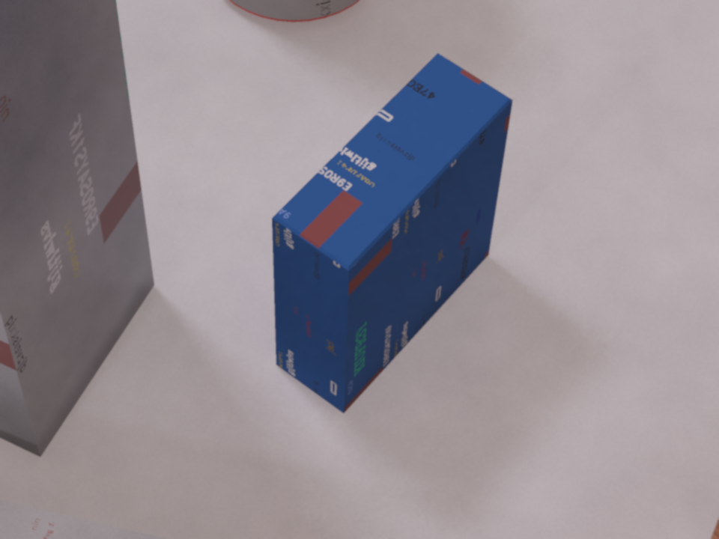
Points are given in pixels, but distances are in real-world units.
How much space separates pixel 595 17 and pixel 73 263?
0.774 ft

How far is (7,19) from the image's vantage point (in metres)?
0.423

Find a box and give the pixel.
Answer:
[387,230]

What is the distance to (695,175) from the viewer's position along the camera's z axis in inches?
24.60

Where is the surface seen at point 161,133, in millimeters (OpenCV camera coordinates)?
(-69, -47, 629)

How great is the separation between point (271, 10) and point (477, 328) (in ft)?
0.471

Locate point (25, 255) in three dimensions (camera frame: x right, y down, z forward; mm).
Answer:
(-90, -4, 487)

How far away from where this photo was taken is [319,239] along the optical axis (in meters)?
0.505

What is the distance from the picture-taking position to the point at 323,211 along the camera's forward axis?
0.510 metres

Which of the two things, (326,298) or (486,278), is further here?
(486,278)

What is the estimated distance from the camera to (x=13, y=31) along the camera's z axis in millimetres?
428

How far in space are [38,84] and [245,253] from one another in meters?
0.162

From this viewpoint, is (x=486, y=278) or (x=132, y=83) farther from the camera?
(x=132, y=83)

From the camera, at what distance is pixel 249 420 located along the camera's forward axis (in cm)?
57.0

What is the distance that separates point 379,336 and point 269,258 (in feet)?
0.207

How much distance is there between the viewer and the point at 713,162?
24.72 inches

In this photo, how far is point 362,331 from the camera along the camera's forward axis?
54.0cm

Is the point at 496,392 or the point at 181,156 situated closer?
the point at 496,392
